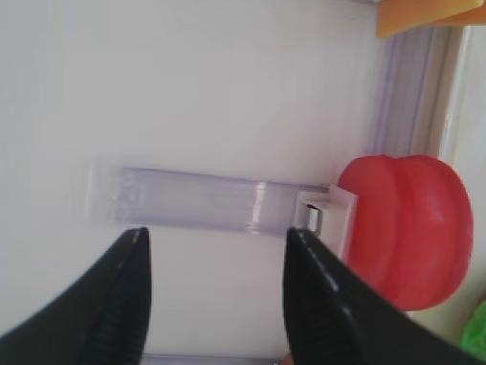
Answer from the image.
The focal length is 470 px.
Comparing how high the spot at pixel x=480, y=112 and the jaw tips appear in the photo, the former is higher.
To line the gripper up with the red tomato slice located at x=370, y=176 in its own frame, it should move 0.080 meters to the right and 0.036 meters down.
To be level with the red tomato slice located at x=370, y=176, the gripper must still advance 0.115 meters.
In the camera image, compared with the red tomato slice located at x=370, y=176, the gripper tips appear lower.
